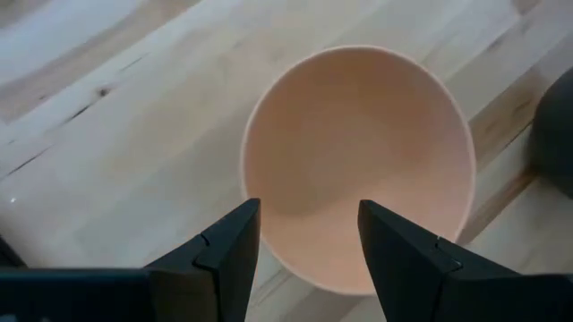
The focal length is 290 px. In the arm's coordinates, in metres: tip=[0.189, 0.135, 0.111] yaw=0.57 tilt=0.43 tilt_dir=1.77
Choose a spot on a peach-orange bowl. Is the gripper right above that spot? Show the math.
Peach-orange bowl: at (356, 134)
Going straight down, the gripper lands at: (275, 194)
Gap right in the image ≈ 0.066 m
Gap up in the image ≈ 0.049 m
Image right, in the arm's axes = (cos(yaw), sin(yaw)) = (cos(0.57), sin(0.57)) = (0.842, 0.540)
Image up, in the arm's axes = (-sin(yaw), cos(yaw)) = (-0.540, 0.842)
Move = gap right · image right + gap up · image up = 0.066 · (0.842, 0.540) + 0.049 · (-0.540, 0.842) = (0.029, 0.077) m
Target = tip + move = (0.189, 0.135) + (0.029, 0.077) = (0.218, 0.212) m
Length of the move = √(0.029² + 0.077²) = 0.082 m
Lined up (within 0.02 m)? 0.082 ≥ 0.02, so no
